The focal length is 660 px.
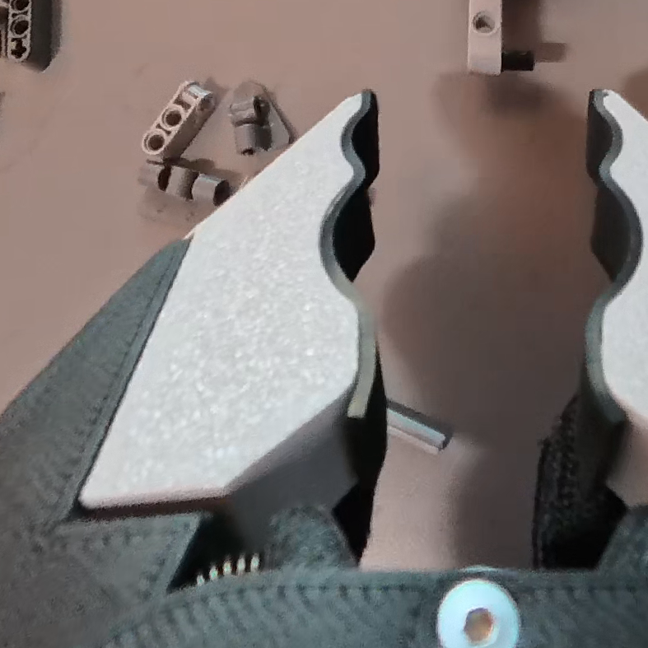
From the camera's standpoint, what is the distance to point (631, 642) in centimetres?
5.1

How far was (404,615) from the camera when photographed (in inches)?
2.21

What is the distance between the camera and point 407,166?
0.559 ft

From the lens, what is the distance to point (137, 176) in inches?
7.61

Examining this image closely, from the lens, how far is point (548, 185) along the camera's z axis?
0.514 ft

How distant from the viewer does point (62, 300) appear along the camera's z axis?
207 millimetres
